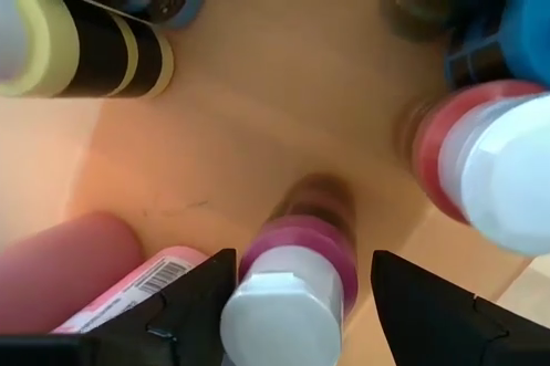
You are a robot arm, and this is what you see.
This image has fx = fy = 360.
### Tallying items from right to left across the image, does the pink bottle near (x=35, y=281) get tallied before the white cap near (x=283, y=315)? Format: JSON
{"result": "no"}

### If the pink bottle near (x=35, y=281) slid into the white cap near (x=283, y=315), which way would the white cap near (x=283, y=315) get knocked from the camera's view, left or right? Format: JSON
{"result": "right"}

### In 'the pink bottle near (x=35, y=281) is ___ the camera than the white cap near (x=283, y=315)', which phrase, farther from or closer to, would make the sentence wrong? Format: JSON
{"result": "closer to"}

### Were the two exactly the same model, which would appear tinier in this gripper's view, the pink bottle near (x=35, y=281) or the white cap near (x=283, y=315)? Format: JSON
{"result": "the pink bottle"}

